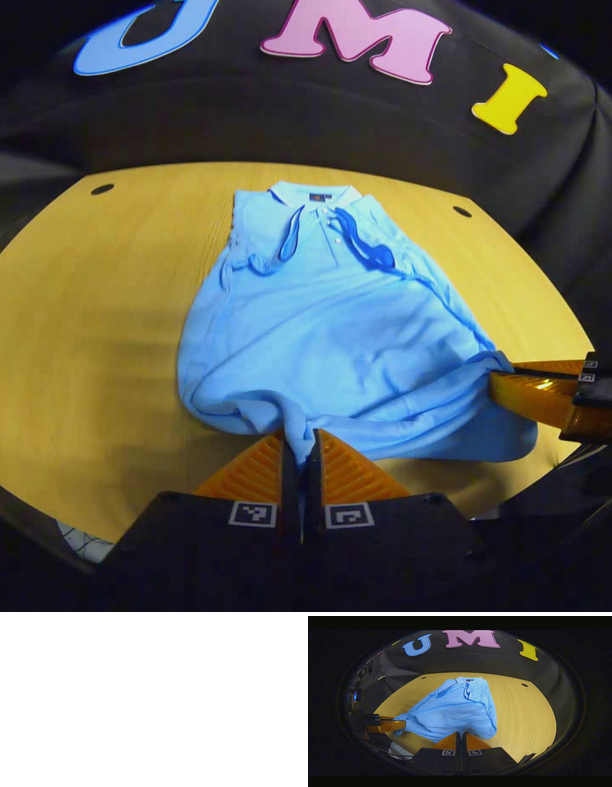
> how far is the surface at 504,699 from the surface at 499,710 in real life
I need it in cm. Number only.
9.3
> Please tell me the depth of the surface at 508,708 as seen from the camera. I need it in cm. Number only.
25.1
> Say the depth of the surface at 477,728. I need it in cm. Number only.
20.2
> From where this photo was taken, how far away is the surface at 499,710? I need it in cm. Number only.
24.7
